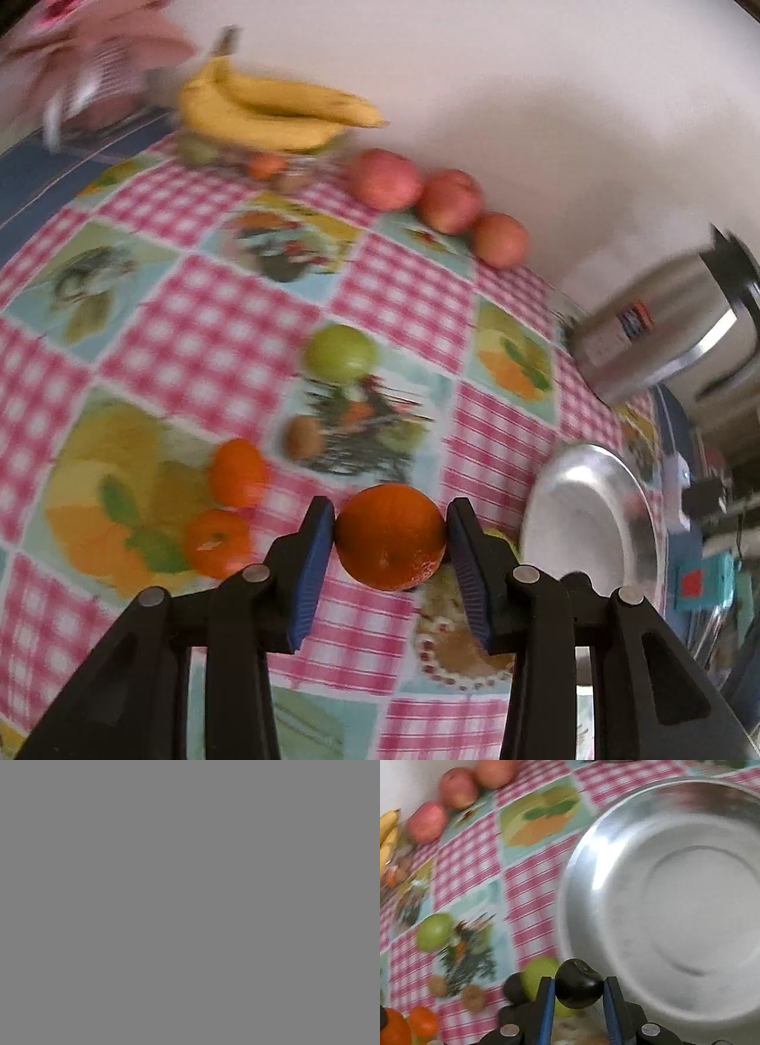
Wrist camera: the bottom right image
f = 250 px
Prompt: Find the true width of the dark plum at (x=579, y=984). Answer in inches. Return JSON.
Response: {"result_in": 1.0}

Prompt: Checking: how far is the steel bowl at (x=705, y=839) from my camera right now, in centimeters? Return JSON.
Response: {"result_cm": 19.2}

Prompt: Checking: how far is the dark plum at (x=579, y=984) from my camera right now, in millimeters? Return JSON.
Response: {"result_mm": 117}

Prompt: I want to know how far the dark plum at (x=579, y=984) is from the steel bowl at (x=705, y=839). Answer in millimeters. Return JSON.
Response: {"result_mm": 174}

